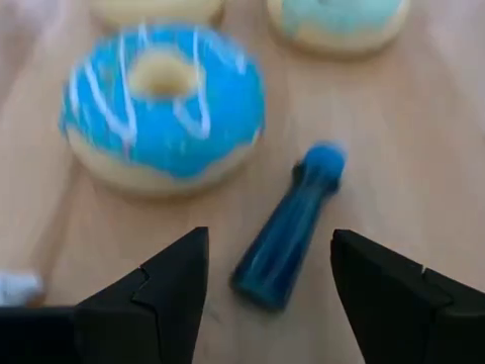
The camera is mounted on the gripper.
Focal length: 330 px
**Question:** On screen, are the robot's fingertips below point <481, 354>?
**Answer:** No

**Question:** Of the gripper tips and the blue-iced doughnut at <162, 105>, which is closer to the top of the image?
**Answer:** The blue-iced doughnut at <162, 105>

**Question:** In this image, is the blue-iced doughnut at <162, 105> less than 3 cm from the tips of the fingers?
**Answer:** No

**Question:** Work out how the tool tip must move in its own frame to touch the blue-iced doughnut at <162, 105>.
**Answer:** Left: 3.8 cm, up: 4.0 cm, forward: 2.6 cm

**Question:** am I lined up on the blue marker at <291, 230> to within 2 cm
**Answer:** Yes

